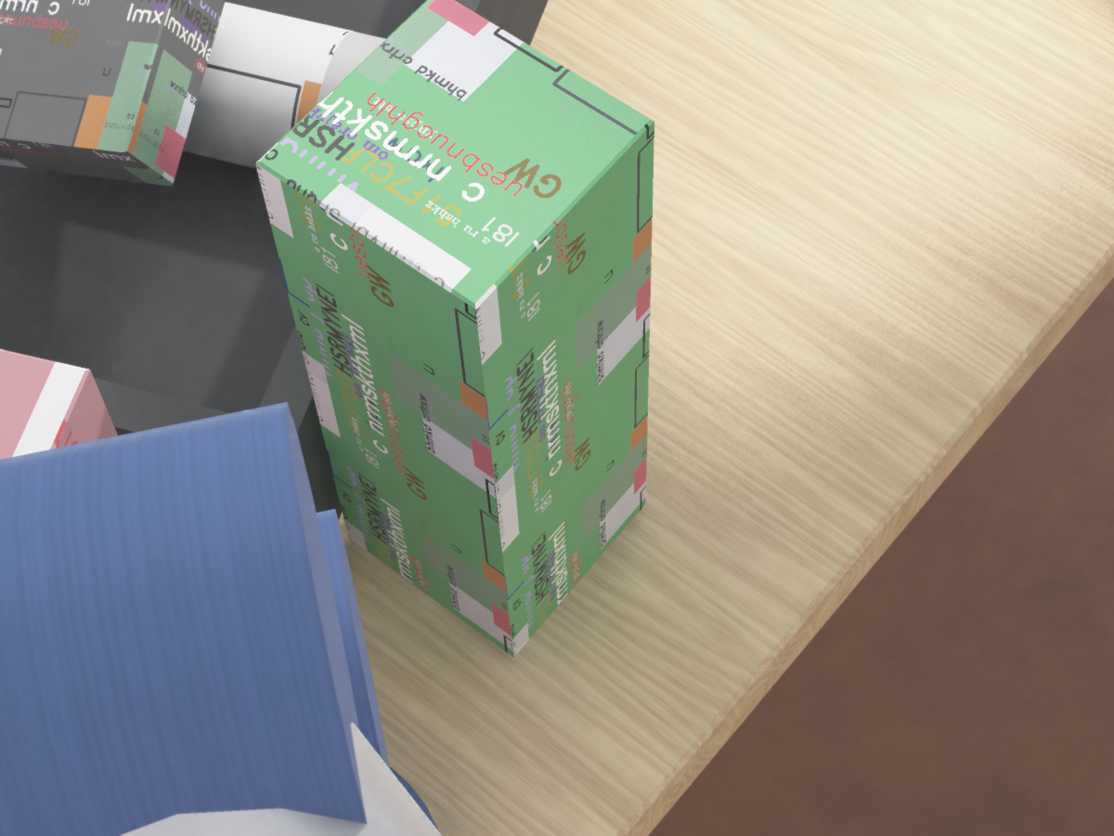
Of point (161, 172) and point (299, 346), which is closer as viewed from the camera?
point (299, 346)

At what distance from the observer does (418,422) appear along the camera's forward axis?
56.1 centimetres

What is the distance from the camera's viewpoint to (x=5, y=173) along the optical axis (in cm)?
75.3

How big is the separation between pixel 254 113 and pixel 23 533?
0.432 metres

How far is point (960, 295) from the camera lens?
72.0 cm

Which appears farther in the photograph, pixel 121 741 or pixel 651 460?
pixel 651 460

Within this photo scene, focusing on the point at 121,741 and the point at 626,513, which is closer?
the point at 121,741

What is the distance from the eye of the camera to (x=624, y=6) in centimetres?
78.7

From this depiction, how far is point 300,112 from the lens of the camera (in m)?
0.705

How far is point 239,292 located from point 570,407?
0.194m

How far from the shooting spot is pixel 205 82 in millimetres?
710

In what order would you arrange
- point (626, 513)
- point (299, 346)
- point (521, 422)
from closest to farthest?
point (521, 422) → point (299, 346) → point (626, 513)

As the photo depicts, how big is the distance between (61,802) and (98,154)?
1.355 feet

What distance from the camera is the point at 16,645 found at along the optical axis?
28.7 cm

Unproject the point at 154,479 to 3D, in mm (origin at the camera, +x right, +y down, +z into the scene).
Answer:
(-57, 9, 301)

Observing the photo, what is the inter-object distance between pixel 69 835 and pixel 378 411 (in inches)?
11.38

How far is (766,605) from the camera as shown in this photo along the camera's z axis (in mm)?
664

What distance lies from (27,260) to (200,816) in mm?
472

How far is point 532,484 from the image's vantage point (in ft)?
1.907

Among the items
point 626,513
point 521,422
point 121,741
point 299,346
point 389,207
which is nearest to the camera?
point 121,741

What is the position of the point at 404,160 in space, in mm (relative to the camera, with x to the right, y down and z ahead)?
(-37, -62, 504)

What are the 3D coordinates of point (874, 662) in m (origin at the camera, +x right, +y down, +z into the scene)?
(0.198, 0.152, 1.309)

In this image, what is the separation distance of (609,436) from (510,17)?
195mm
